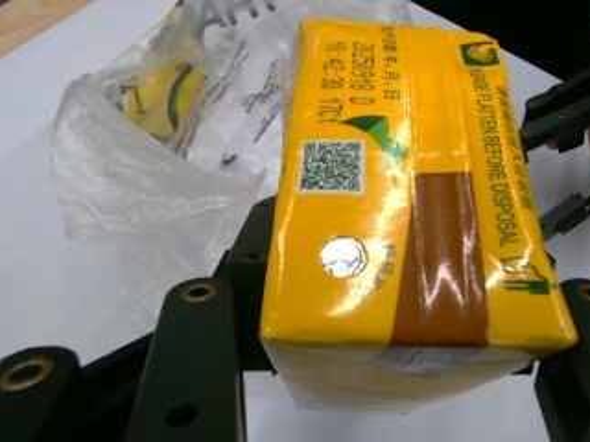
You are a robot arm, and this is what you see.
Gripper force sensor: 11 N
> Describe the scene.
Black gripper fingers surround a yellow and brown drink carton above a white surface. The carton has a QR code, printed text and a round silver seal on top. A crumpled clear plastic bag with something yellow in it lies behind it.
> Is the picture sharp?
Not very, it's slightly soft.
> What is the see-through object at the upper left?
It is a crumpled clear plastic bag.
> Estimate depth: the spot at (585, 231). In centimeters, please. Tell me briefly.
Close to 31.2 cm.
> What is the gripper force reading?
11 N
